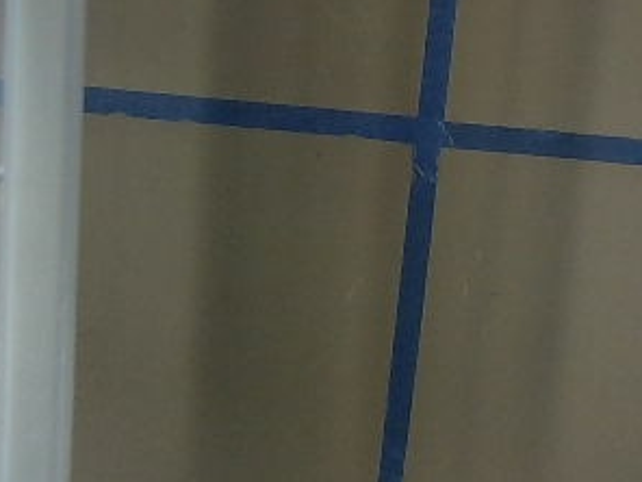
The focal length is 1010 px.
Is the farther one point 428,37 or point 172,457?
point 172,457

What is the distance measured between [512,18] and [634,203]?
0.279ft

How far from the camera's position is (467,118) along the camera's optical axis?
0.373m

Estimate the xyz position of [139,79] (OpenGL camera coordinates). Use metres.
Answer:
(-0.067, 0.060, -0.374)

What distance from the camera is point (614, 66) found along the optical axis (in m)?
0.366

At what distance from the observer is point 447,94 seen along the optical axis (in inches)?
14.60

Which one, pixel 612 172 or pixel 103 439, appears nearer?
pixel 612 172

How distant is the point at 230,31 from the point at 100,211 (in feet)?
0.278

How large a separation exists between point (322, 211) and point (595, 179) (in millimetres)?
105

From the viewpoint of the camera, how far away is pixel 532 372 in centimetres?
39.9

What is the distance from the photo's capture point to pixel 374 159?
1.242ft

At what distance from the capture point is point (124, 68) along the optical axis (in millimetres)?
372

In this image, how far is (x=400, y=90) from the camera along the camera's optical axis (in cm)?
37.1

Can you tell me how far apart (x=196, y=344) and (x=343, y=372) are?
0.192 ft

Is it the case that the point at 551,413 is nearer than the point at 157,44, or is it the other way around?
the point at 157,44

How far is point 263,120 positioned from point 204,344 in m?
0.091

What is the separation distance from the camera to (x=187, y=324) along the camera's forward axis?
1.309 feet

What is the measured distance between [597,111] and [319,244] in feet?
0.381

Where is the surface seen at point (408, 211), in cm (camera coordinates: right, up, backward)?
(3.4, 1.1, -38.4)

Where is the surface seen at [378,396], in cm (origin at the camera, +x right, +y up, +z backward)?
(2.3, -6.1, -40.4)

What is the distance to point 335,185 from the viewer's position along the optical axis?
38.2 cm
